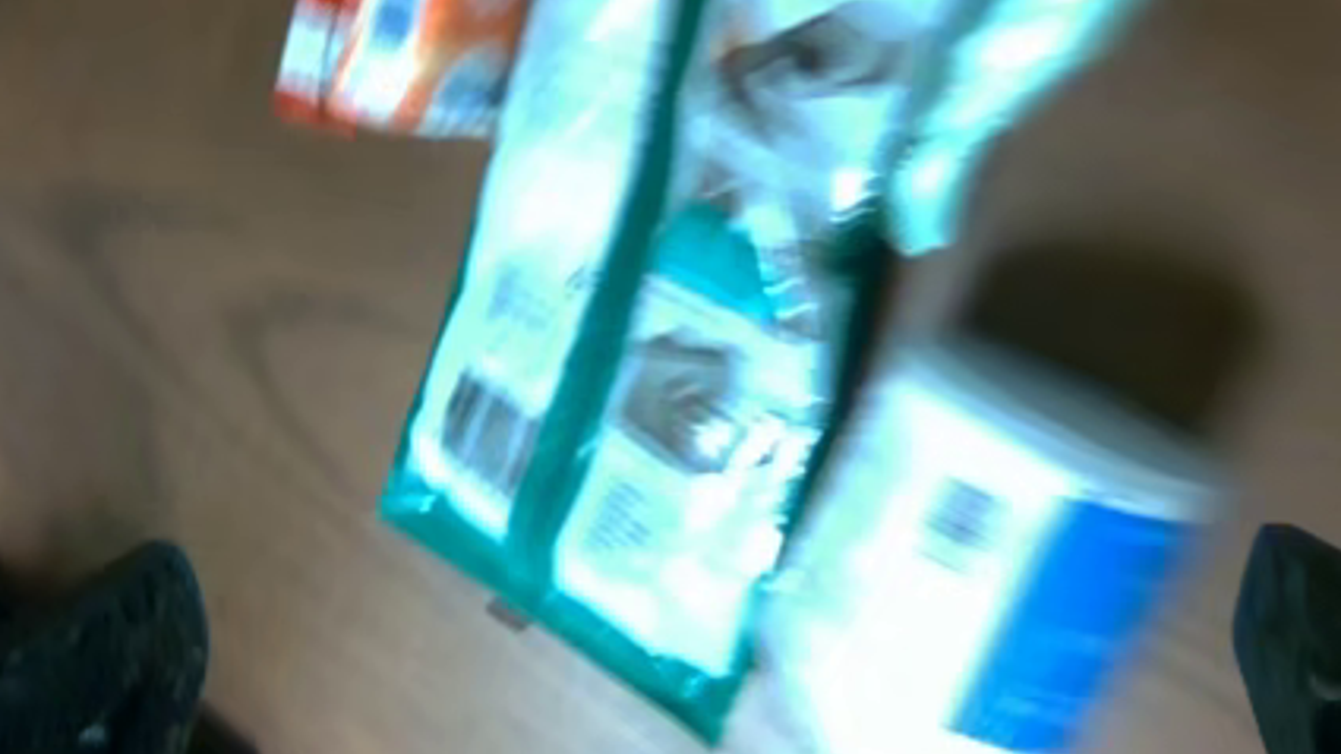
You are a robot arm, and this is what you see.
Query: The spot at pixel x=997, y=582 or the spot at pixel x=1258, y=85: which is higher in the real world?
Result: spot at pixel x=997, y=582
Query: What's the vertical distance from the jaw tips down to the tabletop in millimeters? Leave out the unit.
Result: 195
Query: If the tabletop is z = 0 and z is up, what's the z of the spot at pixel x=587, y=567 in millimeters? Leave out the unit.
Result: 24
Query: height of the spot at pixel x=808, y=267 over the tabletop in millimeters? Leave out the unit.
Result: 38
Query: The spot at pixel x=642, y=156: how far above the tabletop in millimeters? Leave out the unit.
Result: 26
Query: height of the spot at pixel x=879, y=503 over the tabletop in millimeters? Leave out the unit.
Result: 67
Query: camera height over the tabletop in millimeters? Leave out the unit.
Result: 279
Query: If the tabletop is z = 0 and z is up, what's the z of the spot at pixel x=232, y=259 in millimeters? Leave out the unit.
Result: 0
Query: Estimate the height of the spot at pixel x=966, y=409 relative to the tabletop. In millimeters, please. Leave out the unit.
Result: 69
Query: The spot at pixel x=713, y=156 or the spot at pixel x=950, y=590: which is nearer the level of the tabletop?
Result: spot at pixel x=713, y=156
